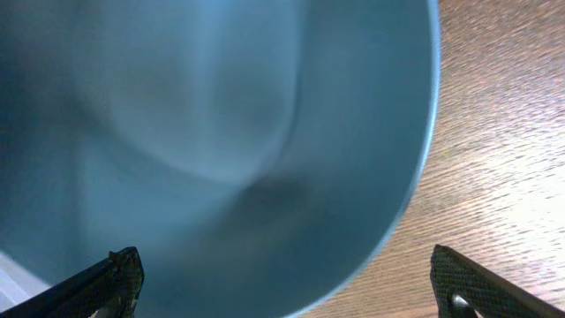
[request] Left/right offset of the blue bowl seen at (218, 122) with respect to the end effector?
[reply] left: 30 millimetres
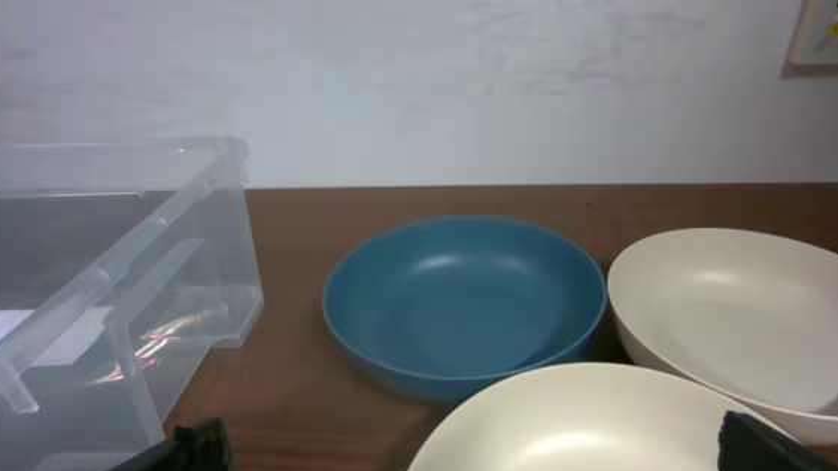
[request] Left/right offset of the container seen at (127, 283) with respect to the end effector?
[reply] left: 179 millimetres
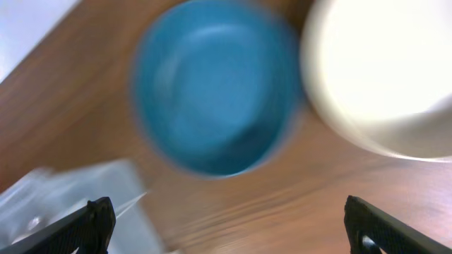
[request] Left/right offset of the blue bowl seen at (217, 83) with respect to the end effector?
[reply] left: 11 millimetres
